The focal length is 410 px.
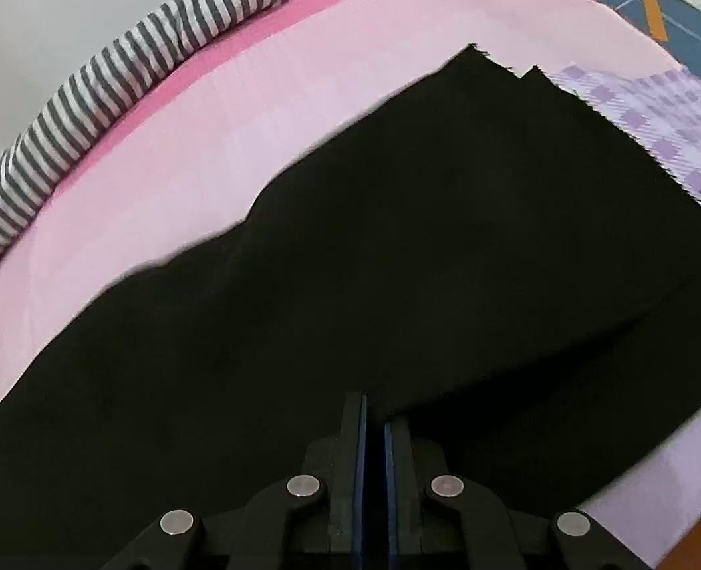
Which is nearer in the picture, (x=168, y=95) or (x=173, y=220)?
(x=173, y=220)

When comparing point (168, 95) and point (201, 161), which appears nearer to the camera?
point (201, 161)

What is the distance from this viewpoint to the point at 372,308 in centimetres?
15.1

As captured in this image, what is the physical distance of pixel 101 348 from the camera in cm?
19.0

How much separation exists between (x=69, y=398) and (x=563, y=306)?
9.84 inches

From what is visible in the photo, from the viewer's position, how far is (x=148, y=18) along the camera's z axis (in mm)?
361

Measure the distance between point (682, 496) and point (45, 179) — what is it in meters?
0.593

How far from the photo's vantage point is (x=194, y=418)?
0.526 feet

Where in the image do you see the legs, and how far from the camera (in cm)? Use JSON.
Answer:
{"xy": [413, 261], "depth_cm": 15.6}

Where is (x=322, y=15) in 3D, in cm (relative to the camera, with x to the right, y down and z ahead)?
(-3.2, -26.9, 34.3)

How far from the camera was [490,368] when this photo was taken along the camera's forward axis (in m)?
0.126

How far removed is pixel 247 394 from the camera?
0.154 meters

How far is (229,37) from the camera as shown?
389mm

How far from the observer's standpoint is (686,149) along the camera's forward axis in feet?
0.519

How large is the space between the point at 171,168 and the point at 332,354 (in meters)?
0.235

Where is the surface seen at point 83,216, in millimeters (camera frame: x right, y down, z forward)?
(-256, -67, 326)

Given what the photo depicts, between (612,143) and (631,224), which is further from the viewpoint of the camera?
(612,143)

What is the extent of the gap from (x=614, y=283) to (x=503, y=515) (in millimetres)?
115
